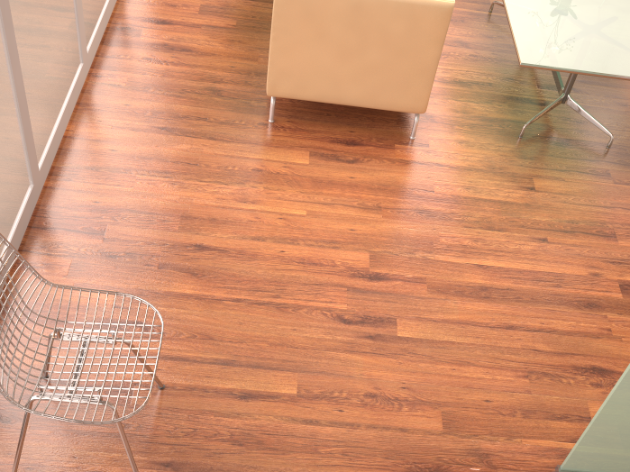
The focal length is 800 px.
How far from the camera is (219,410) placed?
118 inches

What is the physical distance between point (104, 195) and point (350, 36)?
1436 mm

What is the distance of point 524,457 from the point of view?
301 cm

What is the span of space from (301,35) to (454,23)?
179 centimetres

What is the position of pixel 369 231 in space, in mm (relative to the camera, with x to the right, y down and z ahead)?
(266, -17, 3864)

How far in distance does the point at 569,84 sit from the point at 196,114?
6.96 ft

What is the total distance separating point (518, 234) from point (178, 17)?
2550 mm

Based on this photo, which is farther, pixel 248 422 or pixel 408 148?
pixel 408 148

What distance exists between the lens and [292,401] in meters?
3.08

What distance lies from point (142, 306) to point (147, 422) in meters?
0.59

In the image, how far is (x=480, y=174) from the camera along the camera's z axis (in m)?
4.31

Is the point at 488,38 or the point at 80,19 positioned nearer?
the point at 80,19

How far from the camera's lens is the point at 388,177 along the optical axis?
4194 mm

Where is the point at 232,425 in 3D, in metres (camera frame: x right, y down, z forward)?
(-0.32, 0.72, 2.96)

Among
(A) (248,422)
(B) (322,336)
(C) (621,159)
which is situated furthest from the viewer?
(C) (621,159)

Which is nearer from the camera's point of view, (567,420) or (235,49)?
(567,420)

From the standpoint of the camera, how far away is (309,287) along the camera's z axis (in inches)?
140

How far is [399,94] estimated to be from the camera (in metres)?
4.27

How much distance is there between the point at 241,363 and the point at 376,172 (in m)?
1.46

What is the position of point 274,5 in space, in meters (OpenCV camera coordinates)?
(-0.19, -1.10, 3.96)

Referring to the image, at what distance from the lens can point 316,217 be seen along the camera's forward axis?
153 inches

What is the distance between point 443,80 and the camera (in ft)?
16.2

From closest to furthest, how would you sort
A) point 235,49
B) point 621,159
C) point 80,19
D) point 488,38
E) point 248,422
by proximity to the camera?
point 248,422
point 80,19
point 621,159
point 235,49
point 488,38
